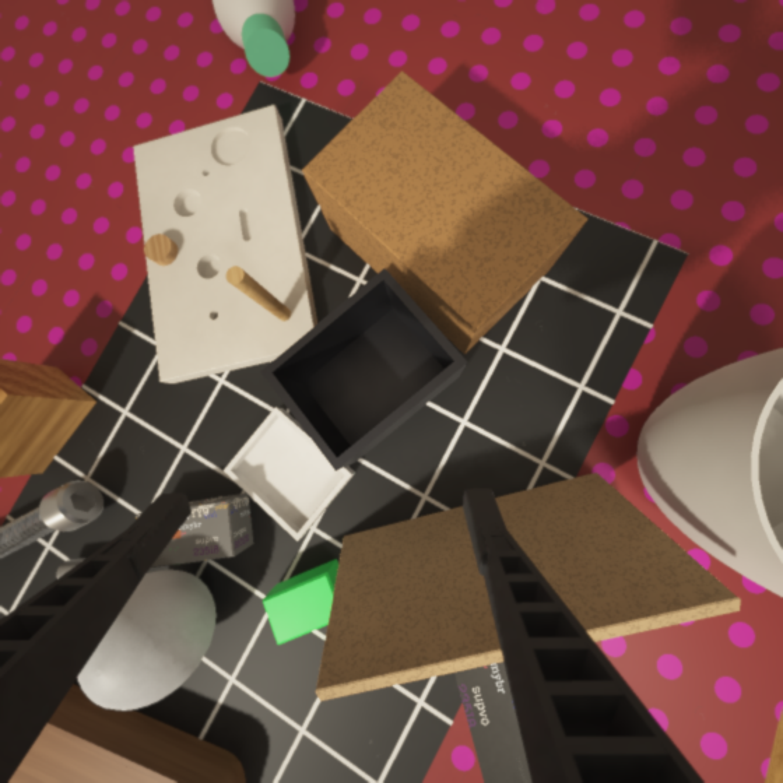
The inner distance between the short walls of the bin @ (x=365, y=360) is 8 centimeters.
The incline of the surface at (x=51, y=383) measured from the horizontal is 90 degrees.
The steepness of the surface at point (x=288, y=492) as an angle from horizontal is 0 degrees.
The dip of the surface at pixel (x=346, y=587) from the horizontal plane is 66 degrees.
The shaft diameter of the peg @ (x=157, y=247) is 2 centimeters.
